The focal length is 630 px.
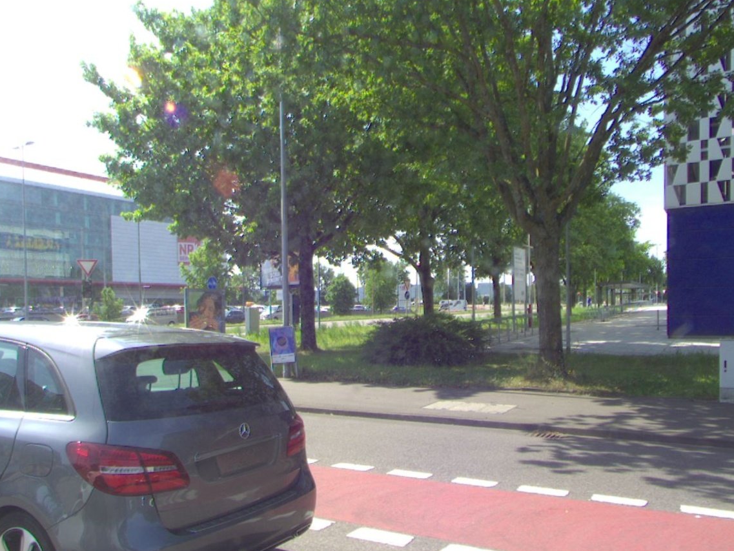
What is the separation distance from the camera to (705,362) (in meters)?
16.1

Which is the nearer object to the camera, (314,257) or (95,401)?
(95,401)

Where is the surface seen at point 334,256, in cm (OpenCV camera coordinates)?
(-151, -82, 2902)

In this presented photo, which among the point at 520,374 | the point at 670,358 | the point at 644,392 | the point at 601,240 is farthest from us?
the point at 601,240

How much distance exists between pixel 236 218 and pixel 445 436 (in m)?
19.4

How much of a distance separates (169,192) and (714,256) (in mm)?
19892

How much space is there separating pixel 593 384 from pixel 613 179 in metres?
4.69

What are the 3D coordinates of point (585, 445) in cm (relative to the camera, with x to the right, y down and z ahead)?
(294, 221, 857)

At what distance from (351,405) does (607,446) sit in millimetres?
4805

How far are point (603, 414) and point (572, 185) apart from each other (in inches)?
227

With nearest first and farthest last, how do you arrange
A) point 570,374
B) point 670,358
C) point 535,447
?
point 535,447, point 570,374, point 670,358

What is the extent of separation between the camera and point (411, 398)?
1244cm

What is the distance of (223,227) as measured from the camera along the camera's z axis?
24374mm

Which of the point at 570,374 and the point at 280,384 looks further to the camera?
the point at 570,374

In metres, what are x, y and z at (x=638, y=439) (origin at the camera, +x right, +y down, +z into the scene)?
(3.80, 2.21, 8.92)

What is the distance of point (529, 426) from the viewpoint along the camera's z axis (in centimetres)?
967

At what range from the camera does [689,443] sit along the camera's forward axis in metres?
8.64

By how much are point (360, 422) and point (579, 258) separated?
45.9 metres

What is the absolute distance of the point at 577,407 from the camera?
36.6 ft

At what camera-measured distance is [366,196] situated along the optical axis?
2088 cm

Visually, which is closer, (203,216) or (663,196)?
(203,216)

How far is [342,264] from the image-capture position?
29618mm

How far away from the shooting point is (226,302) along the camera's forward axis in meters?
22.4
